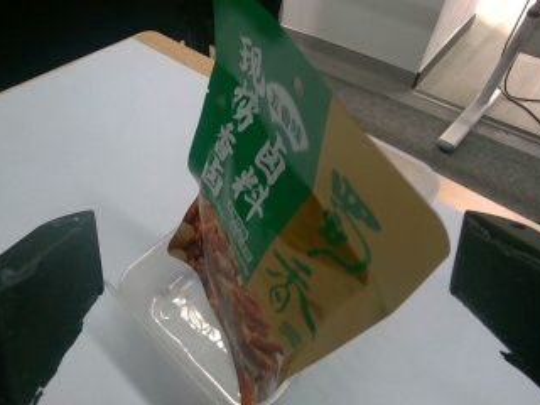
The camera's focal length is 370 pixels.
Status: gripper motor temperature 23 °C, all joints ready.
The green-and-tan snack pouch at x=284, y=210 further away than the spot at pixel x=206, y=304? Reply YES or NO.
NO
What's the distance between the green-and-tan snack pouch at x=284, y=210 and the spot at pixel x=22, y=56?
117.2 centimeters
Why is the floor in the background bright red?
It isn't red; it's grey.
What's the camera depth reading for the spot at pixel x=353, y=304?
14.9 centimeters
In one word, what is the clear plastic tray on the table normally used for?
Holding
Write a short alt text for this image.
Food packet standing in a plastic container
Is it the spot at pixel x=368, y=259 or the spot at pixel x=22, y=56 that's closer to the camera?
The spot at pixel x=368, y=259
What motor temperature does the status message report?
23 °C
